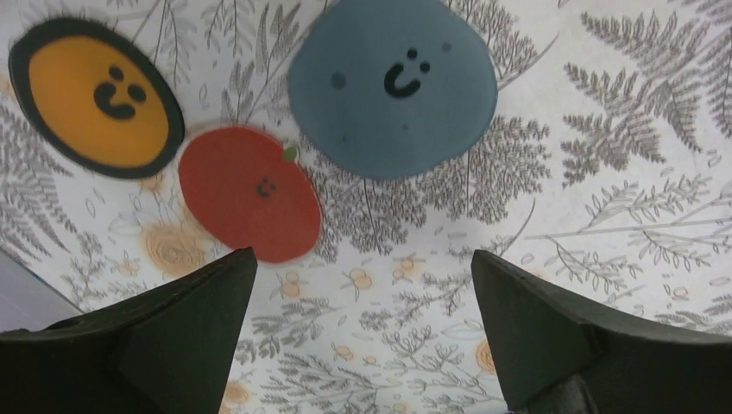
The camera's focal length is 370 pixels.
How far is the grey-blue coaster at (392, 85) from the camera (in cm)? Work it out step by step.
Real size ≈ 9.2 cm
Edge pixels: (288, 89), (496, 89)
Size in pixels = 496 - 288 = 208 px
Distance from the camera = focal length * real size / size in pixels = 370 * 9.2 / 208 = 16.4 cm
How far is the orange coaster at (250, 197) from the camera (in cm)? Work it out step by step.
Real size ≈ 8.4 cm
Edge pixels: (200, 136), (300, 256)
Size in pixels = sqrt((300 - 200)^2 + (256 - 136)^2) = 156 px
Distance from the camera = focal length * real size / size in pixels = 370 * 8.4 / 156 = 19.9 cm
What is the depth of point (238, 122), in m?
0.183
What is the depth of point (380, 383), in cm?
26.7
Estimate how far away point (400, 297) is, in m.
0.222
